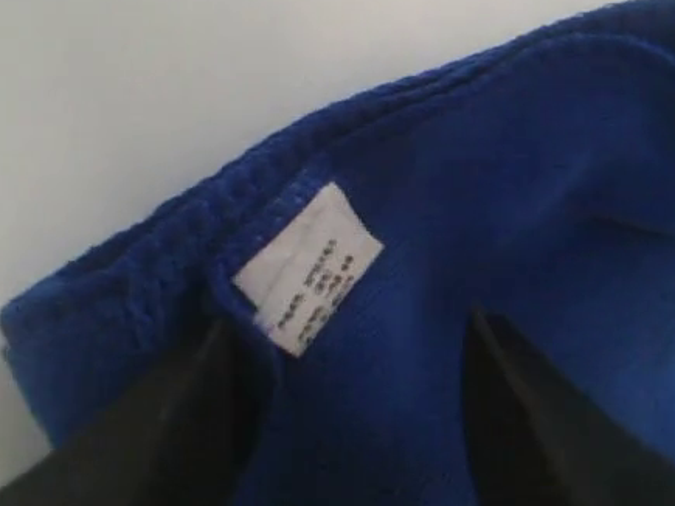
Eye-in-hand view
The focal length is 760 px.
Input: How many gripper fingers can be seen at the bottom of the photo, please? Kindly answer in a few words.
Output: Two fingers
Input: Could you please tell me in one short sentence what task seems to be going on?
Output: The gripper seems to be handling a piece of blue fabric.
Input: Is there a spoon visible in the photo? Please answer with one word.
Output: No
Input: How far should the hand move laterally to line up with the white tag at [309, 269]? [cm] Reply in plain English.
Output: Roughly 0.7 centimetres left.
